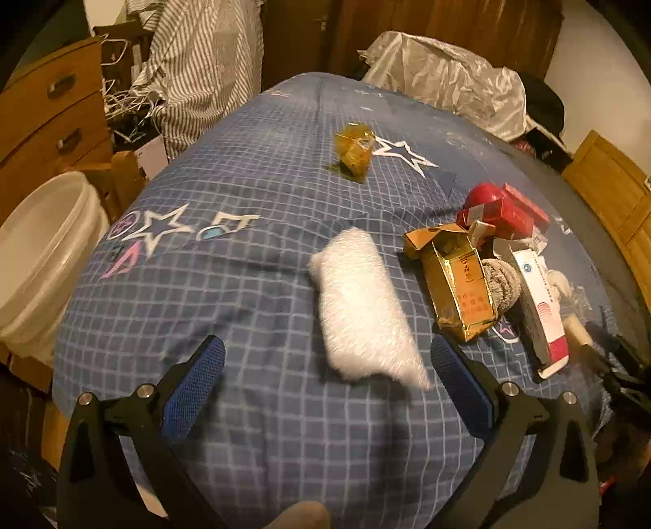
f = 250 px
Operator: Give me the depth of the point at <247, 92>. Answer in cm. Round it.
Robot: Approximately 114 cm.
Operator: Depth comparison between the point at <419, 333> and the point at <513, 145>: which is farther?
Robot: The point at <513, 145>, I'd say.
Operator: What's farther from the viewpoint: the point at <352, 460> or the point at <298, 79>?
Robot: The point at <298, 79>, it's more distant.
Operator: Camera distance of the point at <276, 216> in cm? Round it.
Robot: 21 cm, roughly.
